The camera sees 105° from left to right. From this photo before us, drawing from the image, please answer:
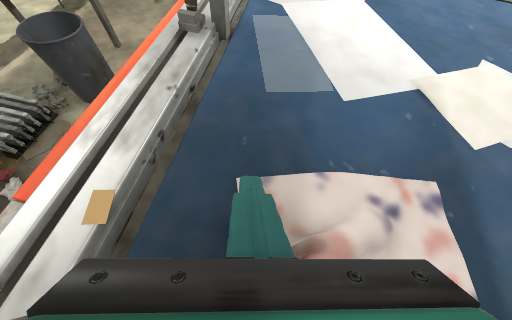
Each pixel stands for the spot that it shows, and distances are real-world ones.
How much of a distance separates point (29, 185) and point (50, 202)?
7.2 cm

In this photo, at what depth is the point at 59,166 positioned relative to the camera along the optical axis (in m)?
0.222

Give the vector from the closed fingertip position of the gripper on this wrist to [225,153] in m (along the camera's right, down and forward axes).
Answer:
(-0.032, -0.036, 0.041)

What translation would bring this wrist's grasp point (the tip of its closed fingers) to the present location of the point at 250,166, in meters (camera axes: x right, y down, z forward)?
(0.000, -0.020, 0.036)

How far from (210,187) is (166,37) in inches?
11.56

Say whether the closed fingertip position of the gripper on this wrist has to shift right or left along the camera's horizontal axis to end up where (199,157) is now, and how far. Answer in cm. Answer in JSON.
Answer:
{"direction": "left", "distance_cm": 6.2}

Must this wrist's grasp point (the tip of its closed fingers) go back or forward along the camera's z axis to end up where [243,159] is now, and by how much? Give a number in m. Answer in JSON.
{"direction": "forward", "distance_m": 0.039}

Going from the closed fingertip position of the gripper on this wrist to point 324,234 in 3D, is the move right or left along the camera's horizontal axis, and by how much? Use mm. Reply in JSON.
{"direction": "right", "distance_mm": 71}

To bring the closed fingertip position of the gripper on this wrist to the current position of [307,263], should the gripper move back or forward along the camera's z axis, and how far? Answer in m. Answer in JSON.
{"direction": "back", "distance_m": 0.134}

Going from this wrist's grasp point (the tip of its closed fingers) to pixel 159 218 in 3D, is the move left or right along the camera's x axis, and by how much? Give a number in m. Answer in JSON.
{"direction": "left", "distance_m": 0.093}

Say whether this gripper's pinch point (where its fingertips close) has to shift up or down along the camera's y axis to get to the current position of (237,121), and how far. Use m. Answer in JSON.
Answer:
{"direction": "up", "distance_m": 0.081}

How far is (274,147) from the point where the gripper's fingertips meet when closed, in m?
0.074

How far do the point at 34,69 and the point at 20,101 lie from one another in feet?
1.405

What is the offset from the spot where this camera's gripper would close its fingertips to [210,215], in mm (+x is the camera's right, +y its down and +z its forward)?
(-42, 31, 4)

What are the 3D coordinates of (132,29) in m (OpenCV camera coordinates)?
(-0.942, -0.995, 1.518)

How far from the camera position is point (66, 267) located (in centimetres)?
17.5

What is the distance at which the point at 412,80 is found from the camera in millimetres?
346

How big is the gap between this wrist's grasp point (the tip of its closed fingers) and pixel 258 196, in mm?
54

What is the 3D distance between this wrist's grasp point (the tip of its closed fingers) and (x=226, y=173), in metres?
0.042

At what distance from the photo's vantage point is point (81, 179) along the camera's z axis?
0.229 m
